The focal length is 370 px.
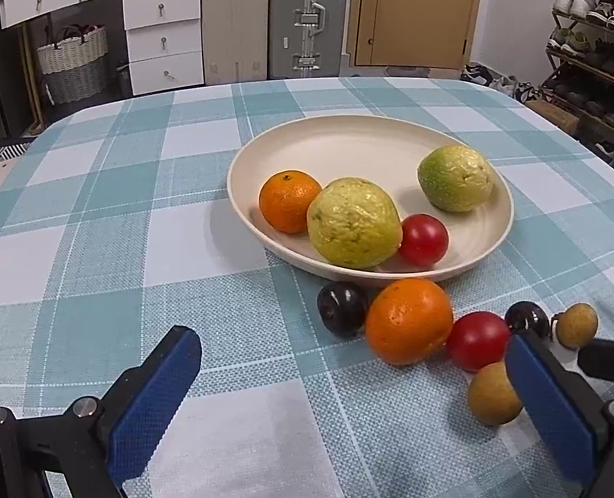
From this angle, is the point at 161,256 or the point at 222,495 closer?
the point at 222,495

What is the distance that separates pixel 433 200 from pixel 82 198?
1.101 feet

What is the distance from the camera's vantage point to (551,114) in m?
1.60

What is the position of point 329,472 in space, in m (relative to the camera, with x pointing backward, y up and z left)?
(-0.150, -0.107, -0.007)

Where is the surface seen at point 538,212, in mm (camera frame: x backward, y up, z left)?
(-310, 34, -230)

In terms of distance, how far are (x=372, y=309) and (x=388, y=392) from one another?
0.05m

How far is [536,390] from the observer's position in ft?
0.26

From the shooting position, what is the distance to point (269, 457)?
0.16 metres

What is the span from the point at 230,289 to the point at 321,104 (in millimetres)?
333

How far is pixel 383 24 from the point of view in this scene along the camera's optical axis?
2.43 metres

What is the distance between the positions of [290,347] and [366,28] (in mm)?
2866

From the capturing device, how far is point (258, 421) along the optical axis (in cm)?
17.0

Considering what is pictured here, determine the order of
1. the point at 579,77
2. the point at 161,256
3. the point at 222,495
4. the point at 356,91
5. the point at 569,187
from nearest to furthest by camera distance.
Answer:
the point at 222,495 < the point at 161,256 < the point at 569,187 < the point at 356,91 < the point at 579,77

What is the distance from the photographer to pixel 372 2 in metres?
2.27

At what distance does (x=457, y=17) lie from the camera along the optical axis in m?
2.49

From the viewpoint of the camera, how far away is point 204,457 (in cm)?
15.6

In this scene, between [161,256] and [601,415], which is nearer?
[601,415]

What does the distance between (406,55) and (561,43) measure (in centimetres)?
144.1

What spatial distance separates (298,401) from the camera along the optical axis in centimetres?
17.9

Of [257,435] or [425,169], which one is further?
[425,169]

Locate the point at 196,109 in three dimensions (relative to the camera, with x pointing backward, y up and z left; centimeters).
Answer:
(-45.7, 18.6, 15.5)

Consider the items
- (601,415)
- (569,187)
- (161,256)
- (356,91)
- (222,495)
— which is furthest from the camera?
(356,91)

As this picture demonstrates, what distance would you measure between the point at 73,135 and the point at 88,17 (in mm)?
1782
